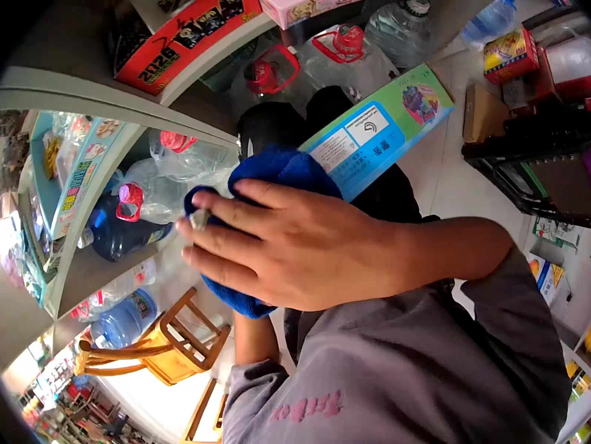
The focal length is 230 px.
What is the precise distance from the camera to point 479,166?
76.1cm

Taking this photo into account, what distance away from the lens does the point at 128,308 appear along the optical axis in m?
0.896

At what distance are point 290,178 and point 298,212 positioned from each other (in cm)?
3.5

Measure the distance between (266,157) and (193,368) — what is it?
1008 mm

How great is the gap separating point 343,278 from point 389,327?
0.467 ft

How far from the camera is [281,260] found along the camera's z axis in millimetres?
156

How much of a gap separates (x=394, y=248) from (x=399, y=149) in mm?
107

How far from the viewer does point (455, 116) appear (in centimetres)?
80.1

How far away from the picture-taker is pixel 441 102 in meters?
0.198

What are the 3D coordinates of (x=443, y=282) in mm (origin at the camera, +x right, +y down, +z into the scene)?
(253, 103, 319)

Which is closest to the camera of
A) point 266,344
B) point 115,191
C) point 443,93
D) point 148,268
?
point 443,93

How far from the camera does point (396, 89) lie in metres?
0.192

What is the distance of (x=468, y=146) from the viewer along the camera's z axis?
77.2 centimetres

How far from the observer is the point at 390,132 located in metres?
0.198

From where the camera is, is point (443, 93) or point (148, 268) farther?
point (148, 268)

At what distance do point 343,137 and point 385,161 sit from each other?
0.157 ft

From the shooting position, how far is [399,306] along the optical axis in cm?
29.4

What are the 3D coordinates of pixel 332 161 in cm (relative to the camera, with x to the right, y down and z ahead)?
(3.3, -5.5, 19.9)

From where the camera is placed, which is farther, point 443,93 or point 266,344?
point 266,344

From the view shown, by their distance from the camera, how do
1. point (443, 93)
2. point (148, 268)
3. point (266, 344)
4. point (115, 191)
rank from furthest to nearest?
point (148, 268), point (115, 191), point (266, 344), point (443, 93)

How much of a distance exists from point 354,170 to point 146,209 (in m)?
0.638

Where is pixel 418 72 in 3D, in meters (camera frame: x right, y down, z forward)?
(0.138, -0.175, 0.192)

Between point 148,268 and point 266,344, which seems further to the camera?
point 148,268
